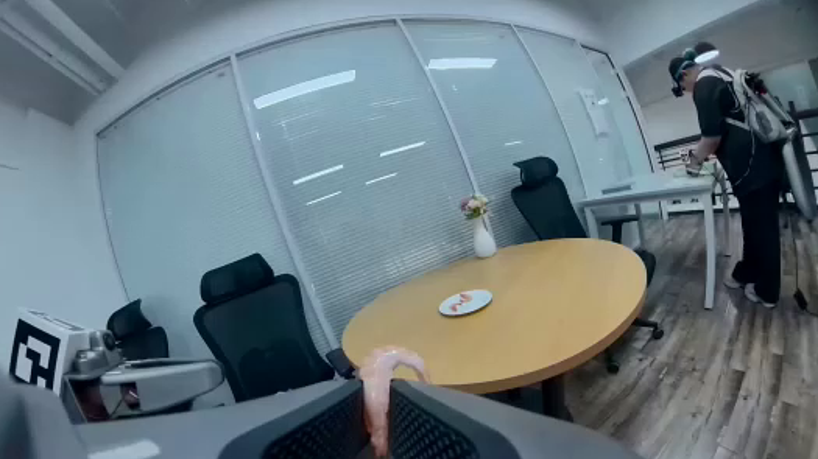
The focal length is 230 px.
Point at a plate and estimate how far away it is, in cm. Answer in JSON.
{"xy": [472, 301], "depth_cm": 63.6}
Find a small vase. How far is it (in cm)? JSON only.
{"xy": [486, 248], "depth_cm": 106.7}
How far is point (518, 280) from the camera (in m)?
0.651
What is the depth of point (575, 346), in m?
0.300
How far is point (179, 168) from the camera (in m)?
1.058
